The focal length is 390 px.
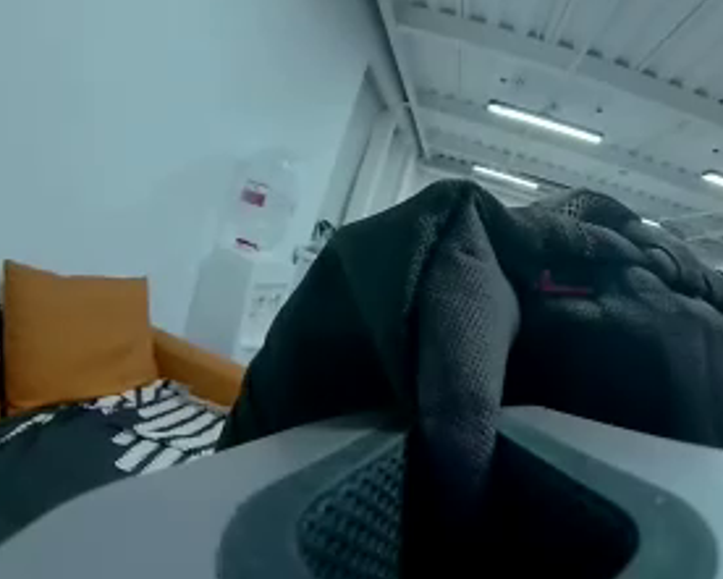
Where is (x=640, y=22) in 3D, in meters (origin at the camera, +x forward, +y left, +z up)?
(1.807, -1.807, 1.760)

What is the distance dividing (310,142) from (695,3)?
9.155 feet

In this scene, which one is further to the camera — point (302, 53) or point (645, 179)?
point (645, 179)

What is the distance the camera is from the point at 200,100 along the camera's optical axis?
5.039ft

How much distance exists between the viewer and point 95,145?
1135mm

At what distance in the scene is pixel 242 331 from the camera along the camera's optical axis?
177.6cm

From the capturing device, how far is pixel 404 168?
4397 millimetres

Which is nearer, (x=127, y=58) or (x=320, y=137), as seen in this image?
(x=127, y=58)

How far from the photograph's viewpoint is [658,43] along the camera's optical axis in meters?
1.912

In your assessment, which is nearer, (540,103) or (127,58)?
(127,58)

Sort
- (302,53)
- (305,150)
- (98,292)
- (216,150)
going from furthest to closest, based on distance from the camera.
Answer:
(305,150) > (302,53) > (216,150) > (98,292)

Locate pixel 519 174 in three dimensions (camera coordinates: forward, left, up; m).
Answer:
(4.083, -1.774, 1.288)

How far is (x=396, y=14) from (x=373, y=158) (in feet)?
5.913

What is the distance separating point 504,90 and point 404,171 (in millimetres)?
1464

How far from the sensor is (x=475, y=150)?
417.7 centimetres

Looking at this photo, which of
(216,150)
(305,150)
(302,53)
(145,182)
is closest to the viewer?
(145,182)

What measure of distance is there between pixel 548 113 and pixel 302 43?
2.878m

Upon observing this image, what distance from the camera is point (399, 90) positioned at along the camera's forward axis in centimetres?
402.5

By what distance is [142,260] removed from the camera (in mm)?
1589

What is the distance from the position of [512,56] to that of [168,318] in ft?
9.523

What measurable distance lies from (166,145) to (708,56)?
133.00 inches

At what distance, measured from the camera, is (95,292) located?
1057 millimetres

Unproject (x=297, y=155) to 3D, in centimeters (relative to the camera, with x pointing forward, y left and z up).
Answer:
(266.4, 46.5, 90.3)
